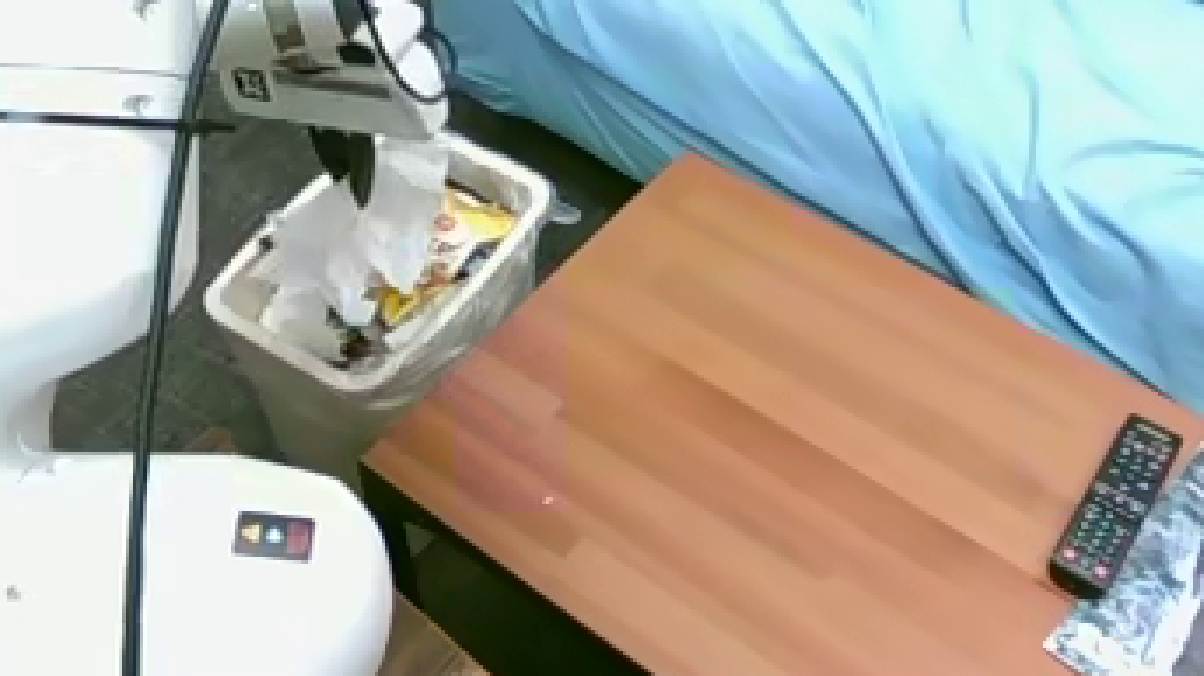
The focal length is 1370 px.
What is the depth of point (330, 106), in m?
1.131
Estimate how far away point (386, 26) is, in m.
1.066
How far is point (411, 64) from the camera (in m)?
1.080
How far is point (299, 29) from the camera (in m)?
0.950
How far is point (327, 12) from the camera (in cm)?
94.7
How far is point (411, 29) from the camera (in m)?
1.077
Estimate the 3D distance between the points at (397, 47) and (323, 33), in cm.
10.8
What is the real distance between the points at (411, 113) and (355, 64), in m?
0.062
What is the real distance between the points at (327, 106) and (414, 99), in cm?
9.2
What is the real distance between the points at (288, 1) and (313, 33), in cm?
3.0
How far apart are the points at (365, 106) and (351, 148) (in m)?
0.063
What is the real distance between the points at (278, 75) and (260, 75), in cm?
1.8
